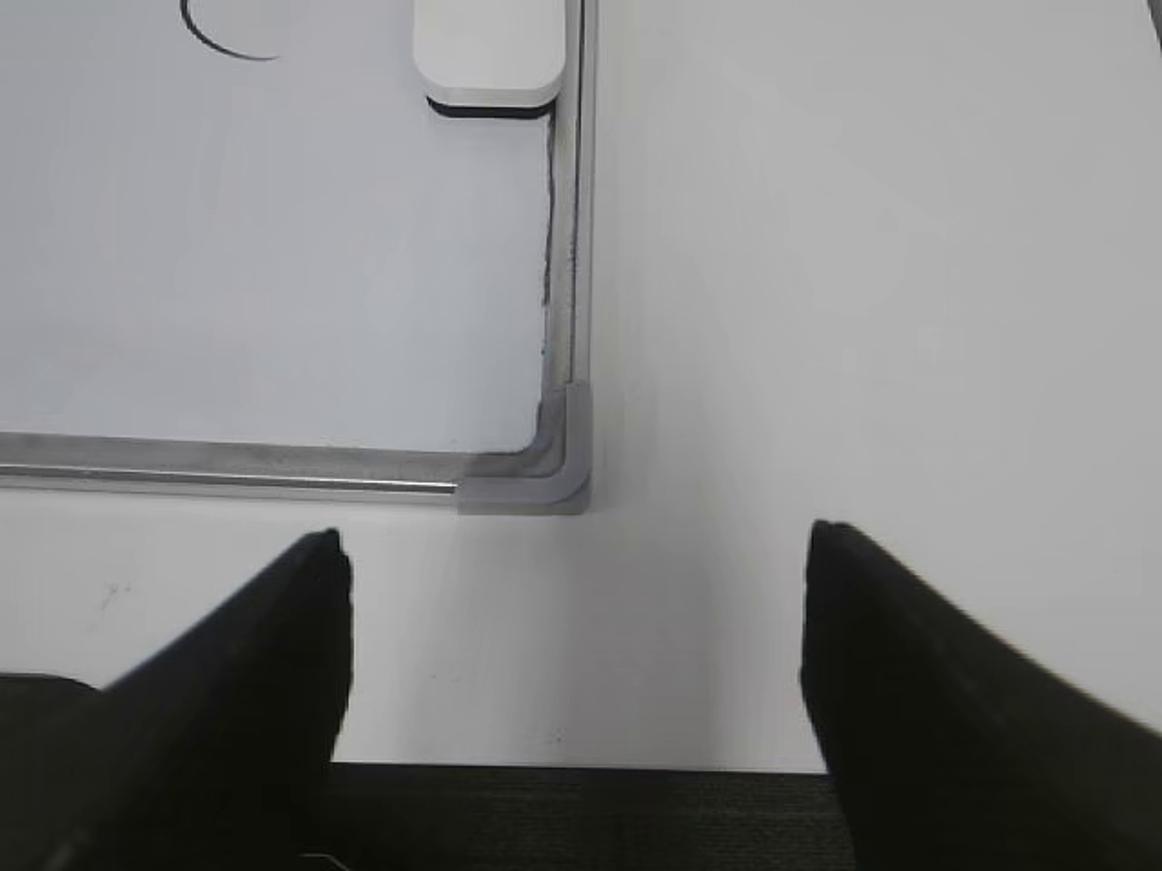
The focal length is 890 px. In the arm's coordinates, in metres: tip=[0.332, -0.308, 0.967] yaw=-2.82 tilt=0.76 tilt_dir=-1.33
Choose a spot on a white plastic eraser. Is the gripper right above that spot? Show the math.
White plastic eraser: pixel (491, 55)
Going straight down, the gripper lands at: (525, 660)
Error right in the picture ≈ -0.017 m
Error up in the picture ≈ 0.237 m
Picture right, in the arm's axes = (cos(yaw), sin(yaw)) = (cos(-2.82), sin(-2.82)) = (-0.949, -0.316)
Picture up, in the arm's axes = (-sin(yaw), cos(yaw)) = (0.316, -0.949)
Move = error right × picture right + error up × picture up = -0.017 × (-0.949, -0.316) + 0.237 × (0.316, -0.949) = (0.091, -0.220) m
Target = tip + move = (0.332, -0.308) + (0.091, -0.220) = (0.423, -0.528) m
Length of the move = √(0.091² + (-0.220)²) = 0.238 m
Lined up (within 0.02 m)? 0.238 ≥ 0.02, so no
